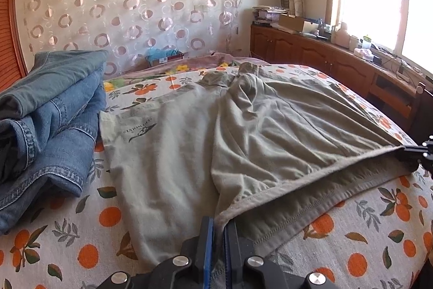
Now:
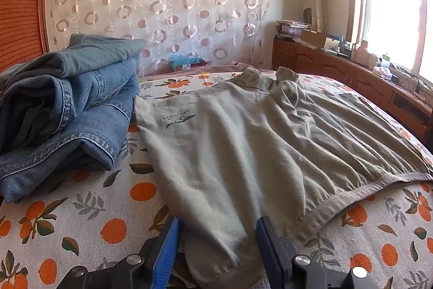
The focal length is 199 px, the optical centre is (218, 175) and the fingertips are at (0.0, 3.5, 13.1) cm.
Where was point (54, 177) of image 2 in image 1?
[34, 206]
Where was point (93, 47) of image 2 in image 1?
[51, 74]
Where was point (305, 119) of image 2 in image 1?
[259, 114]
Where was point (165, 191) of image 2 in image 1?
[126, 217]
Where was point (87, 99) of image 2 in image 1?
[49, 131]
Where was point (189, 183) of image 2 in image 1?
[148, 203]
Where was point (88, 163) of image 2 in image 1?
[60, 191]
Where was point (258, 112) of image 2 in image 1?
[217, 112]
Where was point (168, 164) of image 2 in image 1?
[129, 186]
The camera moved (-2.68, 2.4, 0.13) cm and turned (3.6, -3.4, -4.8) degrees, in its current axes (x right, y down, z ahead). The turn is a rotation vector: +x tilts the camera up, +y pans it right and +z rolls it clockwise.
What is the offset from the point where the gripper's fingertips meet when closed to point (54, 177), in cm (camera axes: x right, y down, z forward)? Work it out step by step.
Match in image 1: (34, 206)
Lens distortion: too large to triangulate
Depth ~ 15.9 cm
Right of the camera ~ -17.4 cm
Down from the camera ~ 0.2 cm
From the fingertips = (right, down, depth) - fingertips = (-17.4, 0.2, 15.9) - (0.0, 3.5, 13.1) = (-17.4, -3.3, 2.8) cm
Between the fingers? no
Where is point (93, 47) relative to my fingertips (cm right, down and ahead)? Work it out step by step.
Match in image 1: (51, 74)
Lens distortion: large, but it mostly cancels out here
With the camera's turn undone = (51, 74) rotated by (-3.6, 3.4, 4.8) degrees = (82, 81)
Shift in y = 81 - 47 = 34 px
Pixels from centre = 81 - 175 = -94 px
Depth = (focal length * move down - pixels from centre * move ahead) / shift = (199 * 2.4 - (-94) * 0.13) / 34 = (477.6 - (-12.22)) / 34 = 489.82 / 34 = 14.4 cm
Right of the camera ~ -12.9 cm
Down from the camera ~ -13.2 cm
From the fingertips = (right, down, depth) - fingertips = (-12.9, -13.2, 14.4) - (0.0, 3.5, 13.1) = (-12.9, -16.7, 1.3) cm
Between the fingers? no
